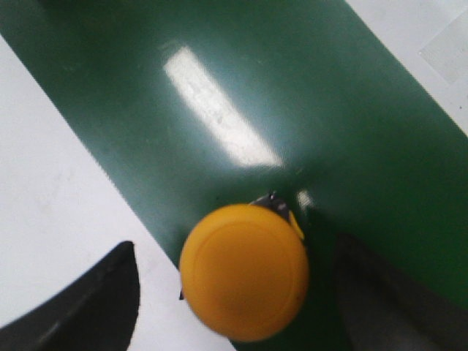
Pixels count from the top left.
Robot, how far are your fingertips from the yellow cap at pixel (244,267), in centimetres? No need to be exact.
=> 3 cm.
